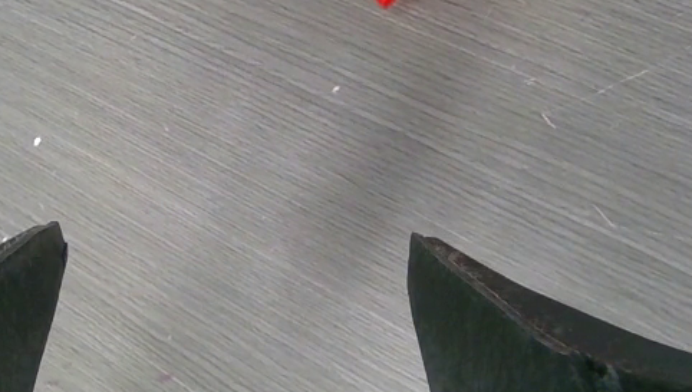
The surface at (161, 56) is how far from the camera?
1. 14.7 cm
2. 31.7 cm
2
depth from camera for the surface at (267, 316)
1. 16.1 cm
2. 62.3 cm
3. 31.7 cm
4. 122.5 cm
3
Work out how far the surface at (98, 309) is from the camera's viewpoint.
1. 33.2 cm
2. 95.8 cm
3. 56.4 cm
1
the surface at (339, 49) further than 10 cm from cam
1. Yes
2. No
1
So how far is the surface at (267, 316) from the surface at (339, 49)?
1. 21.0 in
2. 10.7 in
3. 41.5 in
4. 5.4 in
4
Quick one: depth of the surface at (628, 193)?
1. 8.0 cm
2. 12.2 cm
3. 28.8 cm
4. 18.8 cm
3
